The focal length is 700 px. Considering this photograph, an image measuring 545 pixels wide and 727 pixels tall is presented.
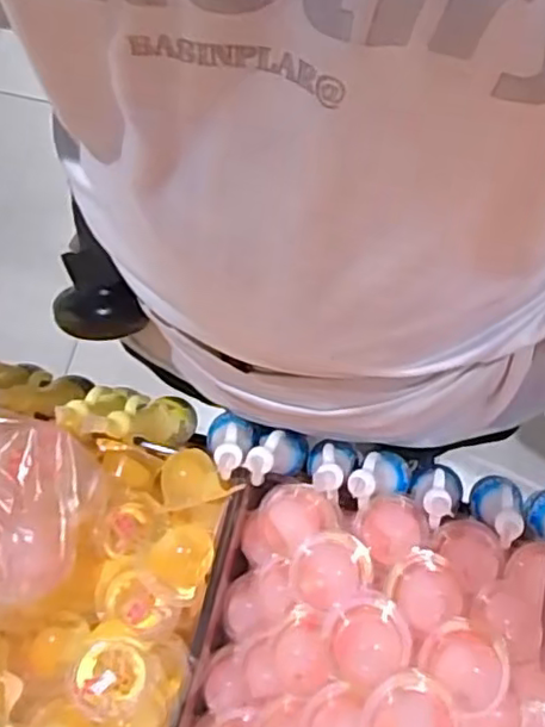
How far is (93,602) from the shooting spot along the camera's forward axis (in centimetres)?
51.8

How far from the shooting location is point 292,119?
0.242 metres

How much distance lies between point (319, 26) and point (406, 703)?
0.364 m

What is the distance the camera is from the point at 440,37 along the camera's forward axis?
197mm

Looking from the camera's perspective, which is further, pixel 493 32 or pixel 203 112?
pixel 203 112

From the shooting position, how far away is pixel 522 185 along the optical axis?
9.76 inches

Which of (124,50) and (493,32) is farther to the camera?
(124,50)

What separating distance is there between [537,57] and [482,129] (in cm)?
3.2

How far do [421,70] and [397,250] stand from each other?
0.312 ft

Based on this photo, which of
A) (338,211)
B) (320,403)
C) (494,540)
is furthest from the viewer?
(494,540)

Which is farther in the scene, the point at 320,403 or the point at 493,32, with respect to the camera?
the point at 320,403

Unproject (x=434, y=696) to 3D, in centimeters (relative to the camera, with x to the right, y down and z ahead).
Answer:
(9.4, 19.1, 40.8)

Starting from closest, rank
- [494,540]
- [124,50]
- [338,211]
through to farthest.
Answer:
[124,50]
[338,211]
[494,540]

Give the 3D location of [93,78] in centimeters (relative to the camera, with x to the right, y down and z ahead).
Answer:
(-6.6, -10.7, 26.2)

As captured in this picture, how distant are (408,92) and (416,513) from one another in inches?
15.00

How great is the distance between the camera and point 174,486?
0.540 meters

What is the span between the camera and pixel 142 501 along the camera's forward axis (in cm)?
56.0

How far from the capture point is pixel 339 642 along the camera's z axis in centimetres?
44.9

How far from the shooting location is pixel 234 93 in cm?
24.5

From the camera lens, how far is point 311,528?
0.528 meters

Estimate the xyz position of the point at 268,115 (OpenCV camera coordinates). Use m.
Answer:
(-0.001, -0.089, 0.246)

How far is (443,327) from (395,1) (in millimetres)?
193

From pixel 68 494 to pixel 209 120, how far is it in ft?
1.018
